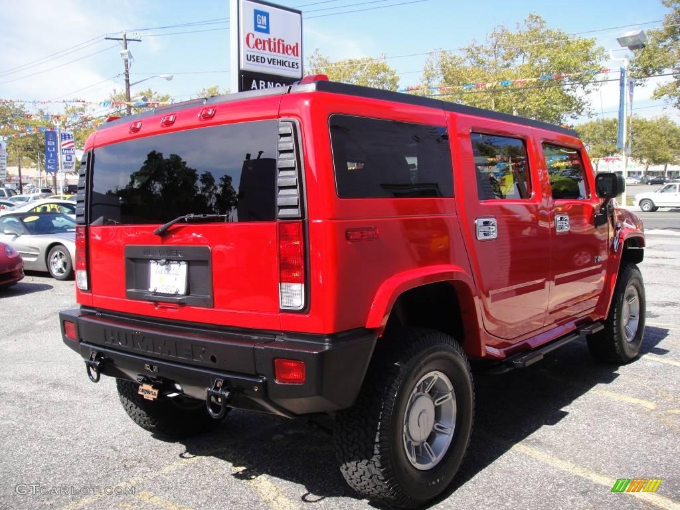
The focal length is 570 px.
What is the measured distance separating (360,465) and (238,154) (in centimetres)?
155

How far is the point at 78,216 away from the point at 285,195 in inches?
64.7

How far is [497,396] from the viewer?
4.47m

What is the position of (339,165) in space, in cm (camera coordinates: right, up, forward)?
(0, 40, 252)

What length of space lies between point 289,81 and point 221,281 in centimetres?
710

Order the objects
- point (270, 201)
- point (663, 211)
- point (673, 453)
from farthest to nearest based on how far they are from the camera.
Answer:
point (663, 211) → point (673, 453) → point (270, 201)

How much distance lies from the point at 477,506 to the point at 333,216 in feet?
5.40

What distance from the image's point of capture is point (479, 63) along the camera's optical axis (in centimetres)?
3462

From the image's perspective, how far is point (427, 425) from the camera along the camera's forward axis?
2.92m

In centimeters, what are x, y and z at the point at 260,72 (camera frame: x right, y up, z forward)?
(-118, 271, 845)

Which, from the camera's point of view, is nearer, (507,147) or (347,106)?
(347,106)

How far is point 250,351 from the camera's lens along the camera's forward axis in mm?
2480

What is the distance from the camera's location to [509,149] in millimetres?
3775

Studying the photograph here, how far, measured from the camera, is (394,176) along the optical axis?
9.20 feet

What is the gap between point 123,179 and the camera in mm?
3186

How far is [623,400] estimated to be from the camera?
14.2 ft

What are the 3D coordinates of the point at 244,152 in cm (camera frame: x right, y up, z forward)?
(-44, 48, 265)

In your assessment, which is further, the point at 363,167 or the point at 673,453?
the point at 673,453

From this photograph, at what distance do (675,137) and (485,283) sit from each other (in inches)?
3190

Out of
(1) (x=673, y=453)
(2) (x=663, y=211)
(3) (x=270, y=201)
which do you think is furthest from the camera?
(2) (x=663, y=211)

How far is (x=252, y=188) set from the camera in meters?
2.60

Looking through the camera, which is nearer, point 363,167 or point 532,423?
point 363,167

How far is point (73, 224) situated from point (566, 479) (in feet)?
36.3
